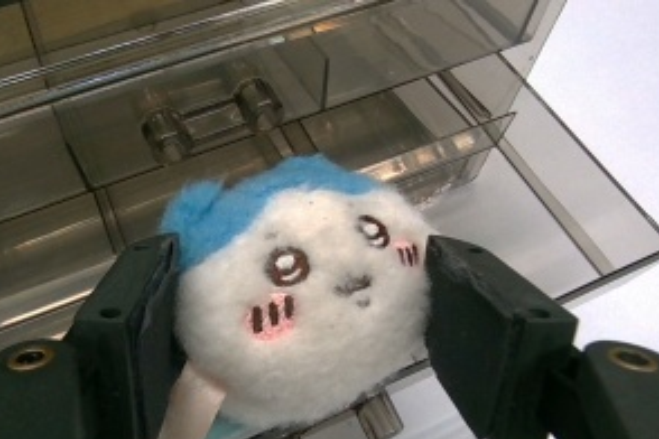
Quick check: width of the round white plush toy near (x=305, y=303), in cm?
4.5cm
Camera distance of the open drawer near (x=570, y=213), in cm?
16.0cm
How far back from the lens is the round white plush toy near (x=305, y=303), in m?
0.078m
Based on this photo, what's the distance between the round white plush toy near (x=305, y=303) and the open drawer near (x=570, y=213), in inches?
5.0in
